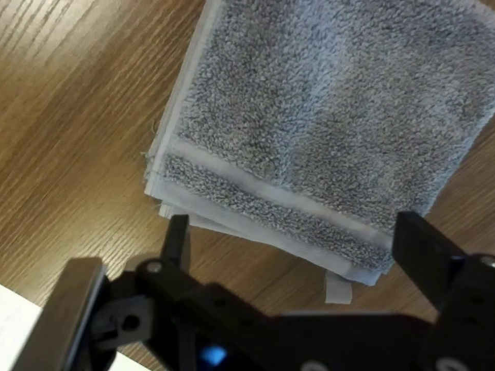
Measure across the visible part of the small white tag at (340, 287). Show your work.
Real size ≈ 1.9 cm
Endpoints: (324, 287), (351, 287)
Size in pixels = 351 - 324 = 27 px
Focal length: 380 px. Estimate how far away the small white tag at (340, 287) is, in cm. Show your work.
Distance from the camera = focal length * real size / size in pixels = 380 * 1.9 / 27 = 26.7 cm
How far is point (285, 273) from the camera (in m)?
0.278
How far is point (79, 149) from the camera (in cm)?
23.8
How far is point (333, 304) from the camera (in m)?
0.277
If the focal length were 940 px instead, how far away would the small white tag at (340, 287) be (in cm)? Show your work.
Distance from the camera = focal length * real size / size in pixels = 940 * 1.9 / 27 = 66.1 cm
